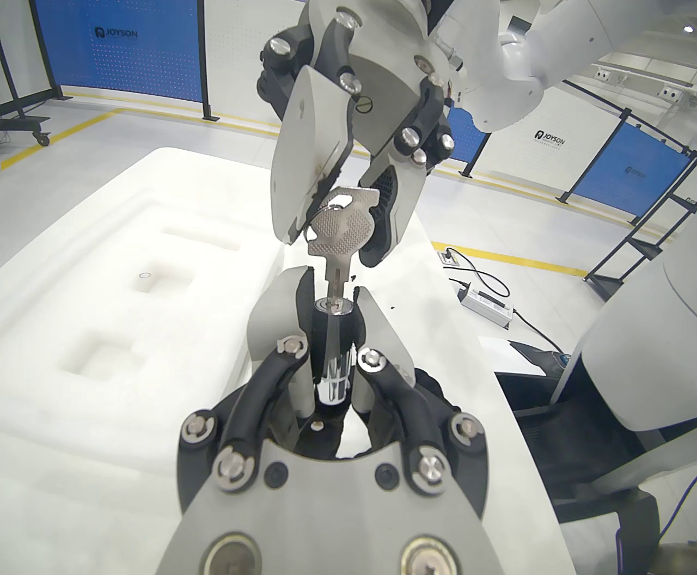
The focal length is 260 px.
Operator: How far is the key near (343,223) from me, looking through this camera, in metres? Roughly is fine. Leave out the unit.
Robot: 0.10
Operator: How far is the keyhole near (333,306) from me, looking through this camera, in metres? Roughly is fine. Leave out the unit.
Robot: 0.11
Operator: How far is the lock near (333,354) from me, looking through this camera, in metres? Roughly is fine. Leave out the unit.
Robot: 0.11
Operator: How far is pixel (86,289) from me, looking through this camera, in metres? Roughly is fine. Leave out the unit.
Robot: 0.23
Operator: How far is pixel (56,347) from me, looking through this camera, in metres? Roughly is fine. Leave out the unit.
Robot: 0.19
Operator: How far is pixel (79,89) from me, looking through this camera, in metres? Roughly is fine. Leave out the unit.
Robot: 2.32
